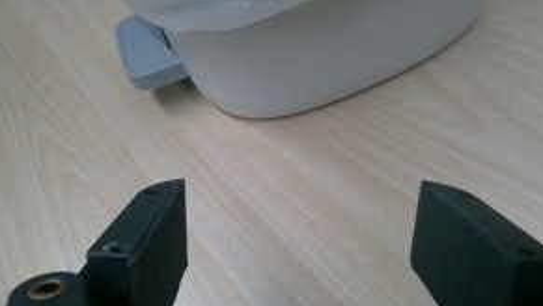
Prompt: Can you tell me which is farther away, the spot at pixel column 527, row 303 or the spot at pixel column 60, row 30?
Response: the spot at pixel column 60, row 30

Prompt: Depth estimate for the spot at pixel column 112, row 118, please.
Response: 25.1 centimeters

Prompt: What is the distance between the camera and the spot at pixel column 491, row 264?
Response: 7.3 centimeters

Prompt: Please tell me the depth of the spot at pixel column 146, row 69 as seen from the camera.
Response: 22.2 centimeters

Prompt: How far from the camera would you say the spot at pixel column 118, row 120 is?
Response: 24.9 centimeters

